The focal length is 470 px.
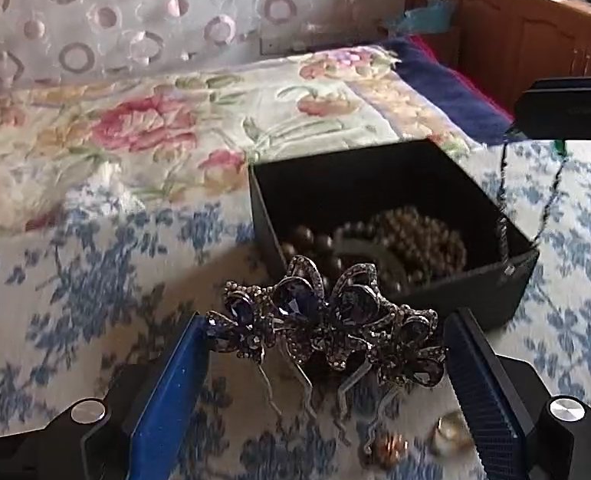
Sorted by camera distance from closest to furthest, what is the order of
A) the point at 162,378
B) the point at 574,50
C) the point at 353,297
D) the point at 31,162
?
the point at 162,378
the point at 353,297
the point at 31,162
the point at 574,50

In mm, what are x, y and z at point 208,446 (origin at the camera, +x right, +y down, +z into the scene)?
(-43, 101, 211)

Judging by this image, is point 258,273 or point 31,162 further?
point 31,162

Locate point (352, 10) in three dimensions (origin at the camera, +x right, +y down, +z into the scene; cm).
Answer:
(26.0, -108.8, 204.4)

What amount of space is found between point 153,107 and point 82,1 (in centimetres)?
97.3

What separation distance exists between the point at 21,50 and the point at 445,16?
1.861 meters

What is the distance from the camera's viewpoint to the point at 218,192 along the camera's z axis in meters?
0.846

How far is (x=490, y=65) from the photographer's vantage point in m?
1.707

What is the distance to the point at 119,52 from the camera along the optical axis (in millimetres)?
1864

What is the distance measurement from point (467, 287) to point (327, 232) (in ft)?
0.410

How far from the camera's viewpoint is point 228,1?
189.0 cm

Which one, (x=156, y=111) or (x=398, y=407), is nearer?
(x=398, y=407)

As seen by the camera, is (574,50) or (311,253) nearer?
(311,253)

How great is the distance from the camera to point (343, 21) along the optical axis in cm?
207.1

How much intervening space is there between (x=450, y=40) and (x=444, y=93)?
2.560 feet

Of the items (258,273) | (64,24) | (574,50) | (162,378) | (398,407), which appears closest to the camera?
(162,378)

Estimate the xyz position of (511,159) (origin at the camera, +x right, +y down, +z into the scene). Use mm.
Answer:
(197, -72, 395)

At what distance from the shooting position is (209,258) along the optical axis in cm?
31.2

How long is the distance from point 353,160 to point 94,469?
0.867 feet

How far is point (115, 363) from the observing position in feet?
0.812

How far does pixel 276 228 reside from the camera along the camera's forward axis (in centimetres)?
30.9

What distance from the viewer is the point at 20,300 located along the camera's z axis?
28.2cm

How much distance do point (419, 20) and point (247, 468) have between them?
1.906 metres
